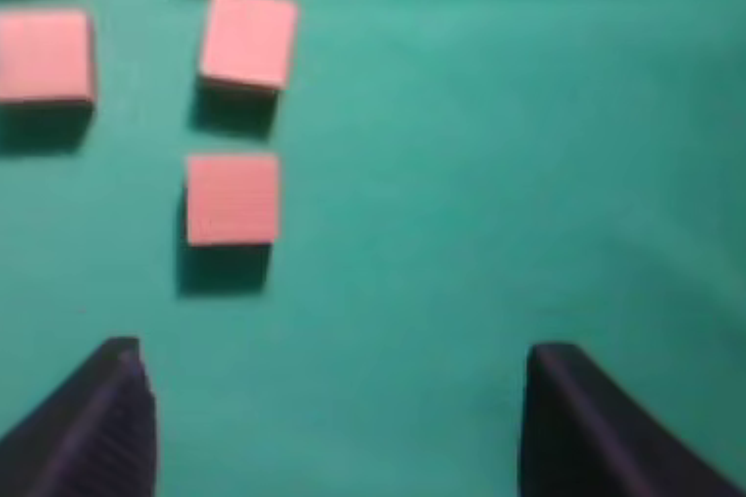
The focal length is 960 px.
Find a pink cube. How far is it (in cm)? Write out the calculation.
Location: (44, 47)
Endpoints: (43, 10), (43, 102)
Span in pixels = 102 - 10 = 92 px
Actual span ≈ 2.9 cm
Distance = focal length * actual span / span in pixels = 960 * 2.9 / 92 = 30.3 cm
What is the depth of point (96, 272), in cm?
32.4
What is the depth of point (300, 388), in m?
0.329
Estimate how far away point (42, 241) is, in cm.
32.4
